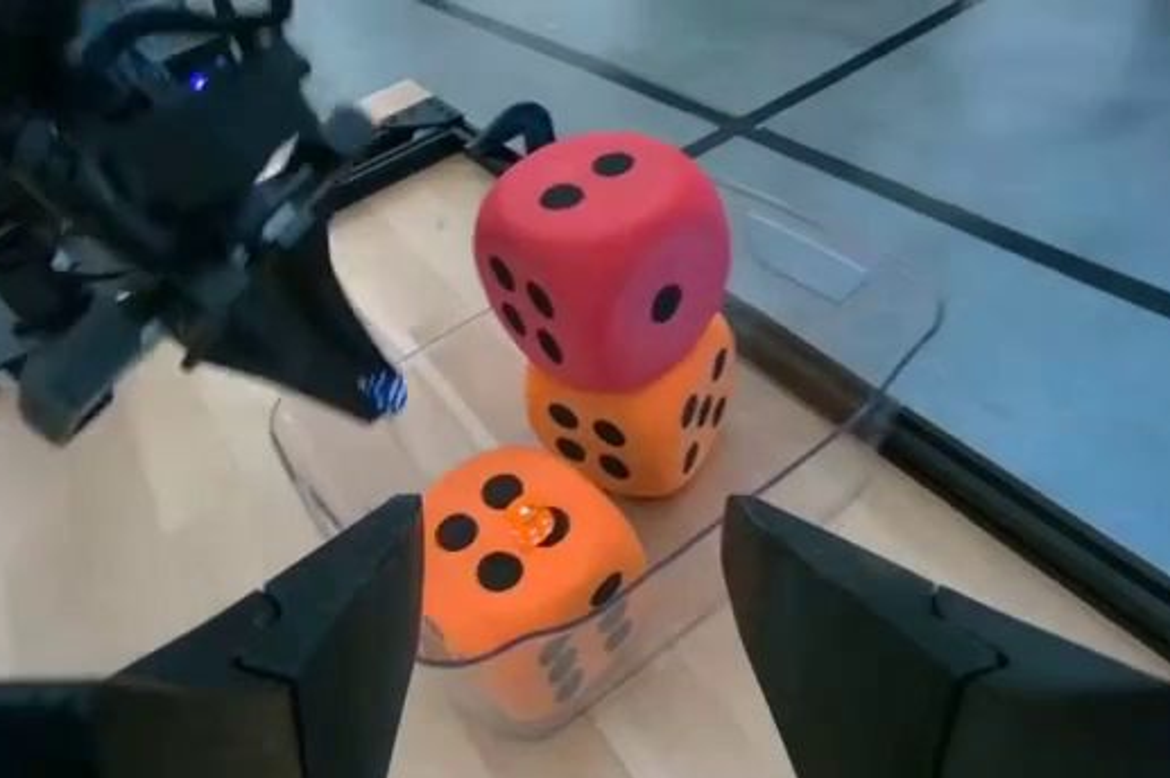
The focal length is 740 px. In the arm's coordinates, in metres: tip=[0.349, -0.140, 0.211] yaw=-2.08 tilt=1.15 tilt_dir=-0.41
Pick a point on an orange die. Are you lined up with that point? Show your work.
Orange die: at (634, 412)
Going straight down, the gripper lands: below the image
Gap right in the image ≈ 0.012 m
Gap up in the image ≈ 0.158 m
Image right, in the arm's axes = (cos(yaw), sin(yaw)) = (cos(-2.08), sin(-2.08)) = (-0.487, -0.873)
Image up, in the arm's axes = (-sin(yaw), cos(yaw)) = (0.873, -0.487)
Move = gap right · image right + gap up · image up = 0.012 · (-0.487, -0.873) + 0.158 · (0.873, -0.487) = (0.132, -0.087) m
New position = tip + move = (0.349, -0.140) + (0.132, -0.087) = (0.481, -0.227) m
Length of the move = √(0.132² + (-0.087)²) = 0.158 m
Lined up (within 0.02 m)? 0.158 ≥ 0.02, so no
